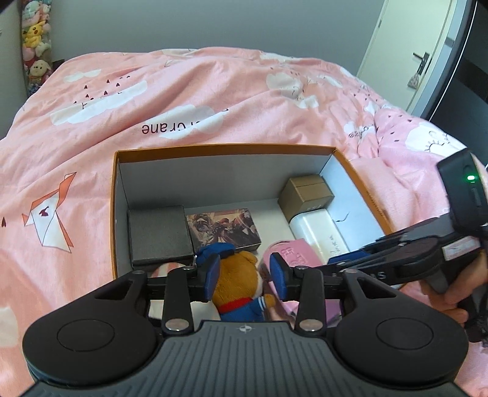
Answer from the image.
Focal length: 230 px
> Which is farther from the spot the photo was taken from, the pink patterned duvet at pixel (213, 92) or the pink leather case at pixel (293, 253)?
The pink patterned duvet
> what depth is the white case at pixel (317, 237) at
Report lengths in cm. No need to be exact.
31cm
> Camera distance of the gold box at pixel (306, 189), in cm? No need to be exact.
32cm
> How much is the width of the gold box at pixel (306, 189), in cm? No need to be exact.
6cm
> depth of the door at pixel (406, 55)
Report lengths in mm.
1425mm
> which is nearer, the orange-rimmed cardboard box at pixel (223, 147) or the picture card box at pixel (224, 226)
The orange-rimmed cardboard box
